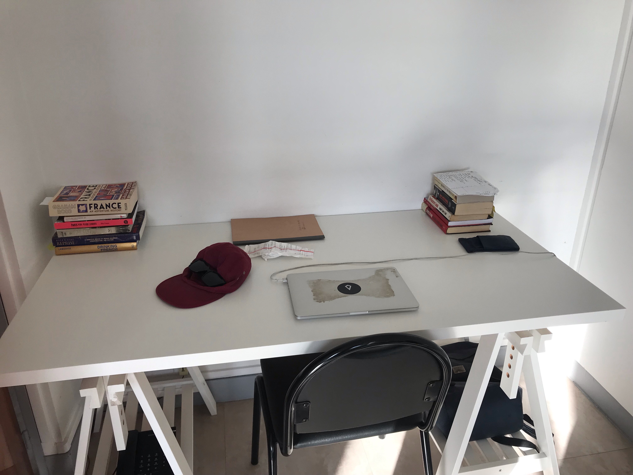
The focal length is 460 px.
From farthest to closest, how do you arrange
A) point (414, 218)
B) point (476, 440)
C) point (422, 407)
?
point (414, 218) → point (476, 440) → point (422, 407)

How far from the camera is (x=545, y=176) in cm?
185

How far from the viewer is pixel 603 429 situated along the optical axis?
182 centimetres

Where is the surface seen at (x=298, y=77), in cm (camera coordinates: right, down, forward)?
(-6, -54, 155)

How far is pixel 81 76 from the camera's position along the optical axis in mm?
1431

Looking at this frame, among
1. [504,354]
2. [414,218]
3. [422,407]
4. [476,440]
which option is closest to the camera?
[422,407]

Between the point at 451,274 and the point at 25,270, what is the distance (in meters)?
1.28

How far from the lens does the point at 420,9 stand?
1.53 m

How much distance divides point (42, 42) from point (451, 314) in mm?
1420

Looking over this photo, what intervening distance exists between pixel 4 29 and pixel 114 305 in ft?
2.79

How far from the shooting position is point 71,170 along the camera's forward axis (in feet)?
5.06

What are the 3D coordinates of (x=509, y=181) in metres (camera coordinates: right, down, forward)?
(0.78, -0.23, 1.84)

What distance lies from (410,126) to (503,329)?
32.9 inches

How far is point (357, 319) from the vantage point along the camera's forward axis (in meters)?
1.15

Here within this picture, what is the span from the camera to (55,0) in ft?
4.39

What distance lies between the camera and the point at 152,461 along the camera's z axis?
5.03ft

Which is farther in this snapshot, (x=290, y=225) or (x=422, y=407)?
(x=290, y=225)

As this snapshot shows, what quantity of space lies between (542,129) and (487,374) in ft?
3.34

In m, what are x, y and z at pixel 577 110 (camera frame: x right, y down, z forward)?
(1.00, -0.49, 1.76)

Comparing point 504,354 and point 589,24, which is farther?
point 504,354

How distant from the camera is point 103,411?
183 centimetres

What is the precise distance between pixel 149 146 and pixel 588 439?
1964 mm

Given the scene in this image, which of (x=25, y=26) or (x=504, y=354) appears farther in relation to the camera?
(x=504, y=354)
